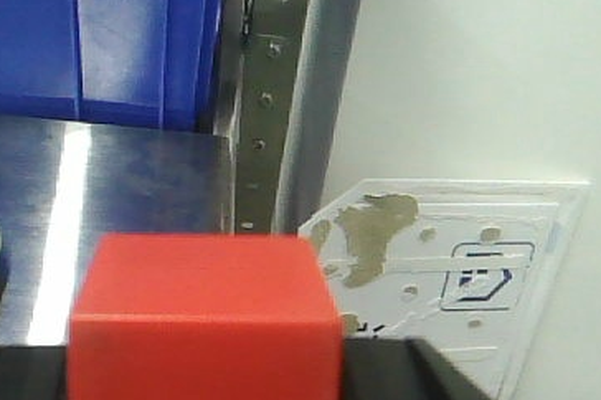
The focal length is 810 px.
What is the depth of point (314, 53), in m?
0.893
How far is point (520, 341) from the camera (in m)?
0.992
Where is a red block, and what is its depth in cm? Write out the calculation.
Location: (205, 347)
Opposite edges: (67, 393), (337, 397)
Size in the image = sqrt((337 - 67)**2 + (397 - 393)**2) = 270 px
Physical size ~ 3.2 cm
Distance = focal length * physical size / size in the image = 810 * 3.2 / 270 = 9.6 cm
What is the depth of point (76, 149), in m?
0.580
